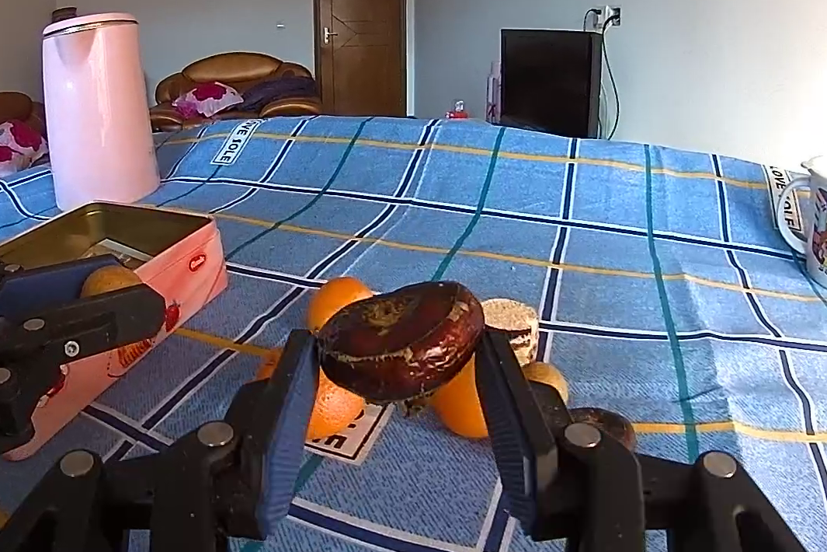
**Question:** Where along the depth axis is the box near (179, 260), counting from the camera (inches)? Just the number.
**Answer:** 10.3

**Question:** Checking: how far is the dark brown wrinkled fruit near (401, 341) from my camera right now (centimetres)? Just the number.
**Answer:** 10.5

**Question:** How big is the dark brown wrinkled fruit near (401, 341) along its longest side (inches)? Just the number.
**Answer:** 1.6

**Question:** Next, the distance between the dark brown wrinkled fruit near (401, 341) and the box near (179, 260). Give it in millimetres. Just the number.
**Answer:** 203

